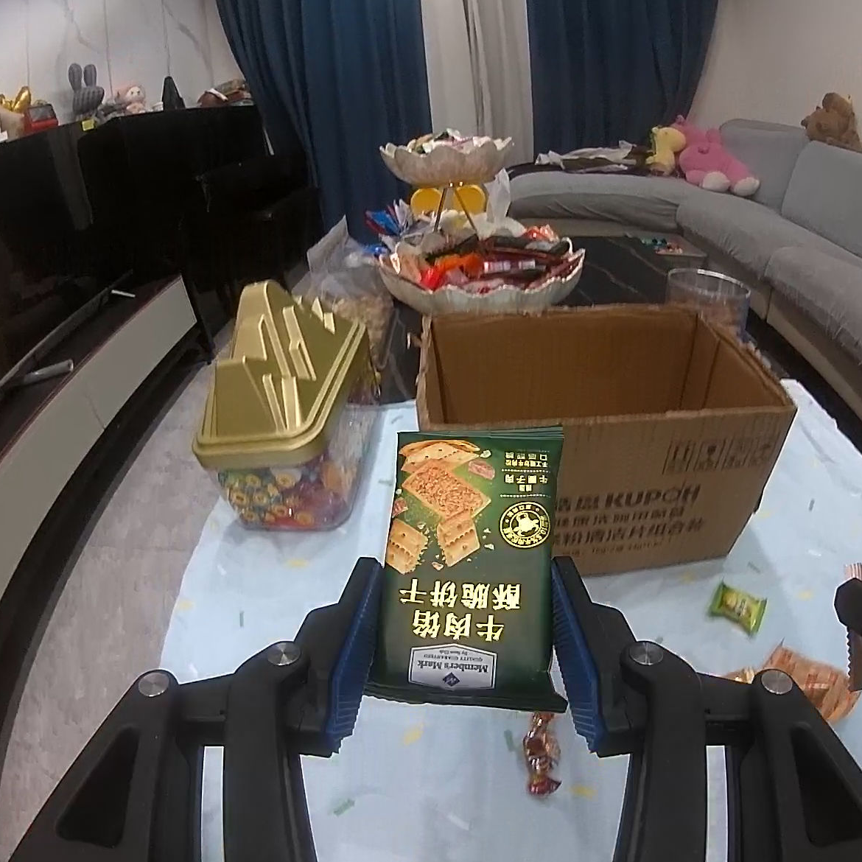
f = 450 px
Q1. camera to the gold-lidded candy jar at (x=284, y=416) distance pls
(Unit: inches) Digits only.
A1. 12.8

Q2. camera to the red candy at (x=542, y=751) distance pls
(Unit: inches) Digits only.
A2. 8.6

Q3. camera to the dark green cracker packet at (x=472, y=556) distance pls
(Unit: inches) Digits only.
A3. 4.5

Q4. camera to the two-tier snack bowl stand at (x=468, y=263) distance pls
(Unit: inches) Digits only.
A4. 21.2

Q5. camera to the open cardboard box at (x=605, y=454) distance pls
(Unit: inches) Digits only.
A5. 9.4

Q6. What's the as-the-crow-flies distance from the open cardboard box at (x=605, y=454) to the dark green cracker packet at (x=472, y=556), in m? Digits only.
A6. 0.147

